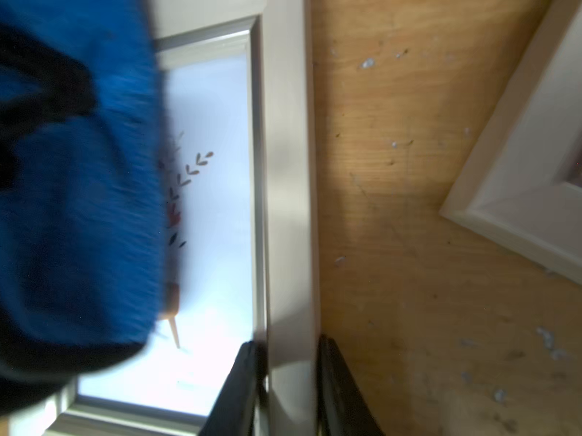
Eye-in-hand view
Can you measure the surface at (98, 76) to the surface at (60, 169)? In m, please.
Straight line: 0.037 m.
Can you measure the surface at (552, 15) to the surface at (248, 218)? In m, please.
Straight line: 0.118 m.
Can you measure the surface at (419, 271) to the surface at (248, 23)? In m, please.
Straight line: 0.109 m.
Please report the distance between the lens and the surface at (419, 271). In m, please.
I'd say 0.093 m.
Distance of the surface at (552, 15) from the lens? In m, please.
Around 0.084 m.
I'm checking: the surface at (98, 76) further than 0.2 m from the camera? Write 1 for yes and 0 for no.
0
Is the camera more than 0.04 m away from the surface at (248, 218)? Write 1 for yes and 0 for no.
1
